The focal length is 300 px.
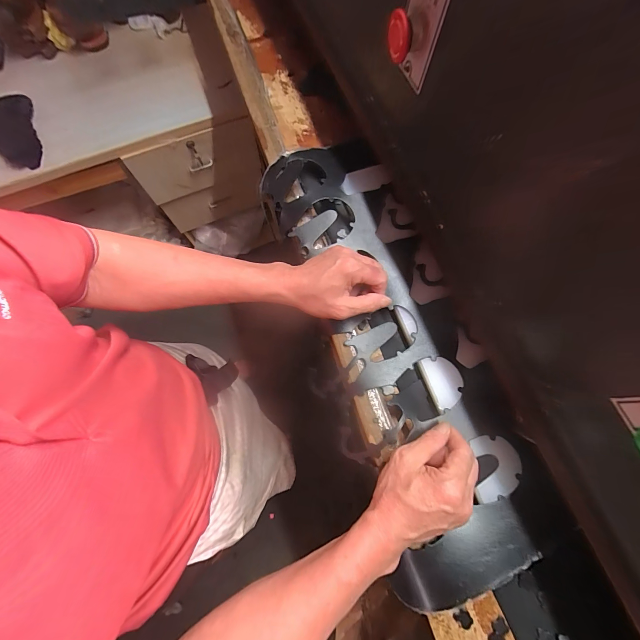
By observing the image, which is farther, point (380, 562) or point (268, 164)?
point (268, 164)

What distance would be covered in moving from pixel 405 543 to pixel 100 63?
4.355ft

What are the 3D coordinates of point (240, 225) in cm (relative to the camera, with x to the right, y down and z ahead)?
(-33.7, -40.1, 128.0)

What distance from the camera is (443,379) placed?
36.9 cm

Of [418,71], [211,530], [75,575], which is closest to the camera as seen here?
[75,575]

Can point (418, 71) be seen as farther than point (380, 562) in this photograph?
Yes

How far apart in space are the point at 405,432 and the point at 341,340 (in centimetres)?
13.5

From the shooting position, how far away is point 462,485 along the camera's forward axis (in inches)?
10.99

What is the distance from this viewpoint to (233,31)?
544mm

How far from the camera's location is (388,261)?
411 millimetres

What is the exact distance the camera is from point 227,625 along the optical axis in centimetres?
27.1

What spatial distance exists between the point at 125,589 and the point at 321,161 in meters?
0.519

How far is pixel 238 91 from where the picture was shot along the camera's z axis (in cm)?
78.5

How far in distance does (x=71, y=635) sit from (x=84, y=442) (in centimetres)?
10.8

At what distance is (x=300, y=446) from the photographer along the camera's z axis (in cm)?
127.9

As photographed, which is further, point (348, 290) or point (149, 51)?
point (149, 51)

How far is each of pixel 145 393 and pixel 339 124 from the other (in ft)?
1.635

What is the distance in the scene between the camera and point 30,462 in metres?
0.166

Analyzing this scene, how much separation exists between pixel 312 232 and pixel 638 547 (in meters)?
0.470

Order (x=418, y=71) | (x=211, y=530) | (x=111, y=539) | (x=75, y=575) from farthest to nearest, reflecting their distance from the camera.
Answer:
1. (x=211, y=530)
2. (x=418, y=71)
3. (x=111, y=539)
4. (x=75, y=575)

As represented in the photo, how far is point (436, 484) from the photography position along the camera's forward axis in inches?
11.11

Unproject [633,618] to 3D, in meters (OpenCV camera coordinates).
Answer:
(0.284, 0.271, 0.275)

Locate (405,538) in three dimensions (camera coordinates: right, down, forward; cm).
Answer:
(8.1, 20.5, 28.5)
